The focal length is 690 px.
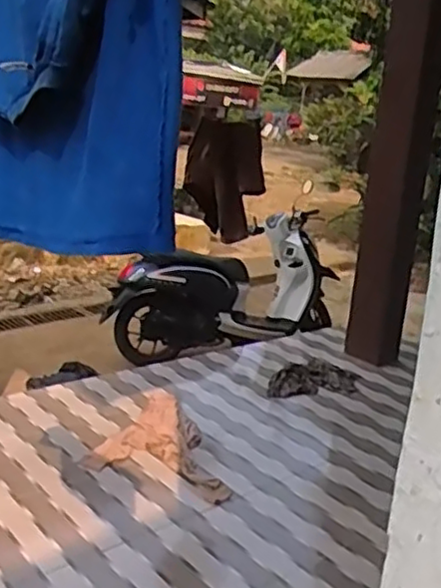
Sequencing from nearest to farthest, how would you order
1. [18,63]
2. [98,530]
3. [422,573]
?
[422,573] < [18,63] < [98,530]

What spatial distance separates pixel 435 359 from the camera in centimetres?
44.6

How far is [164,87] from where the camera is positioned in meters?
0.635

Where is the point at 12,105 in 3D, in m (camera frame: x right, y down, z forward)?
(-0.268, -0.244, 0.860)

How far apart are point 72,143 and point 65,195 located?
79 millimetres

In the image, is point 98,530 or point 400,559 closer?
point 400,559

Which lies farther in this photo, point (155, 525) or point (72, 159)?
point (155, 525)

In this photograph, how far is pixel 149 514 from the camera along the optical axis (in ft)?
8.971

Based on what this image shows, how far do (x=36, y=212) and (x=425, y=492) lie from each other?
2.158 ft

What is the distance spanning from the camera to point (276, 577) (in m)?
2.416

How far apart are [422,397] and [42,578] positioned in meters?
2.137

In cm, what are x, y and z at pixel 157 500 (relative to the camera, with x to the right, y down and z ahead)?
(-26.2, 84.1, 284.5)

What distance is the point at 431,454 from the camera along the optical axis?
0.458 metres

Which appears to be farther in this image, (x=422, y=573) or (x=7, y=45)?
(x=7, y=45)

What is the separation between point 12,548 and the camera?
2456 millimetres

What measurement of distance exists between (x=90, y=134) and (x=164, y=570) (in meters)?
1.997

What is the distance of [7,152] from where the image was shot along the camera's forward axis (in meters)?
0.974

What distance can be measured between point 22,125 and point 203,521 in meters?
2.157

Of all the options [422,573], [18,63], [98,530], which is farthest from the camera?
[98,530]

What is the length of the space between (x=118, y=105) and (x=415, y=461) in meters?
0.473

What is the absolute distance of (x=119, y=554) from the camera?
97.42 inches

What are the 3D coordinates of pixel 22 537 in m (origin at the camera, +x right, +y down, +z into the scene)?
(-0.722, 0.884, 2.516)

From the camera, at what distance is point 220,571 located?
7.943 feet
